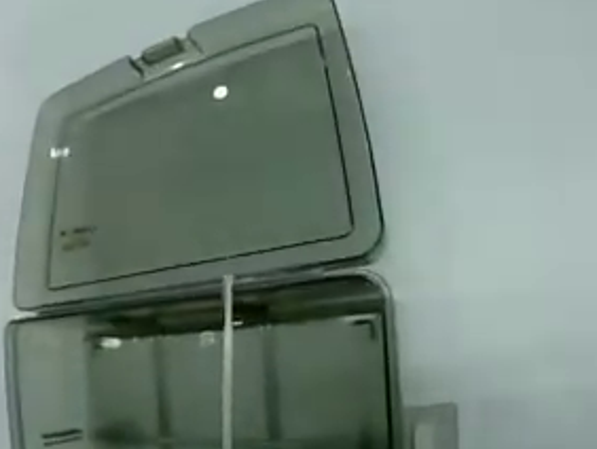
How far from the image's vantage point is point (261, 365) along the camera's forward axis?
17.4 centimetres

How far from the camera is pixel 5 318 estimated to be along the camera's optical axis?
0.760 feet

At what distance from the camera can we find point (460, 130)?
171 mm

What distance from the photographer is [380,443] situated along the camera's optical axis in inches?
5.99

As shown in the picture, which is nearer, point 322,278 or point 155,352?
point 322,278

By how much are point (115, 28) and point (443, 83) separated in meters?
0.203

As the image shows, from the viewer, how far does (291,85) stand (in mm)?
168

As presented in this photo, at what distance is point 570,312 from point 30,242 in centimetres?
23.7

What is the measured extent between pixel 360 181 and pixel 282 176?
0.031 m

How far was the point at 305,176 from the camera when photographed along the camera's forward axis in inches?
6.11

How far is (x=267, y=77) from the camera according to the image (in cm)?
17.3

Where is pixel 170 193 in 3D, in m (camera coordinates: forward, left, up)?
(0.175, 0.051, 0.013)

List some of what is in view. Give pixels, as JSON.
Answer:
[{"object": "divider", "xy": [227, 365]}]

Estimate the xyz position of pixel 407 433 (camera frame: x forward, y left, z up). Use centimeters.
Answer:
(11.1, -3.2, -5.6)

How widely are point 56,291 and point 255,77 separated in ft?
0.421

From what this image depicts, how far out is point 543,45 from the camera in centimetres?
16.6

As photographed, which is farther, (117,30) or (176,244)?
(117,30)

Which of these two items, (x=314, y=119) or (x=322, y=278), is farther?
(x=314, y=119)
